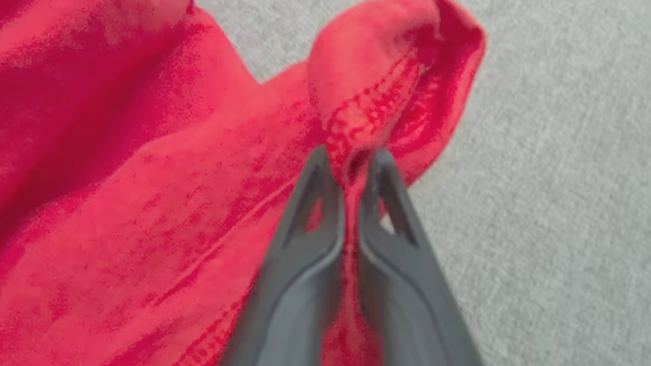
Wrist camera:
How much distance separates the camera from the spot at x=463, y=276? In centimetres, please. Depth: 16.0 centimetres.
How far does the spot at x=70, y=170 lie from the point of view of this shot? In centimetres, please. About 14.6 centimetres from the camera.
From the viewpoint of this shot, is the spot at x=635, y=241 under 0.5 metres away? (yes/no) yes
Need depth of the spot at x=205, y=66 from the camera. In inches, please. Depth: 6.9 inches.
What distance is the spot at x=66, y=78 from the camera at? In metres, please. It's about 0.119 metres away.
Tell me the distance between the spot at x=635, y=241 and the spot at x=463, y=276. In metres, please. That's roughly 0.068 metres.
